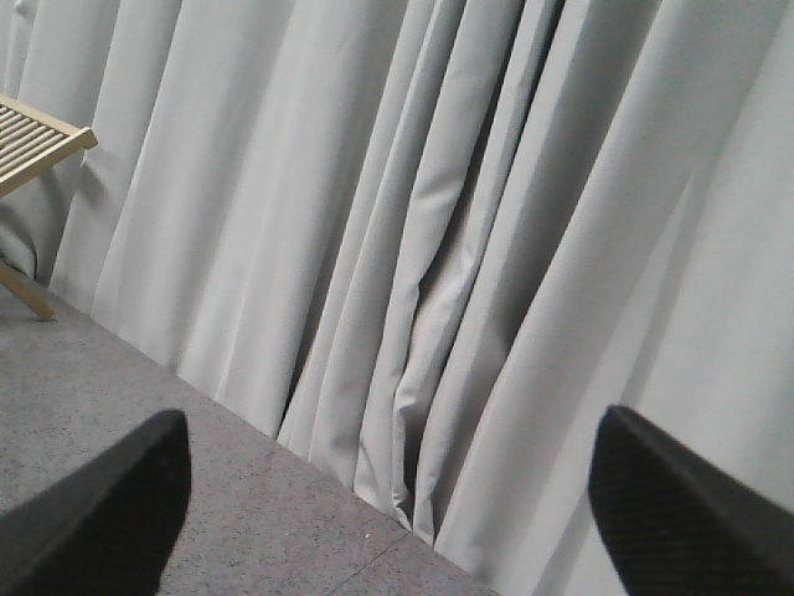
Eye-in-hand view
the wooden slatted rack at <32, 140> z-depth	32 inches
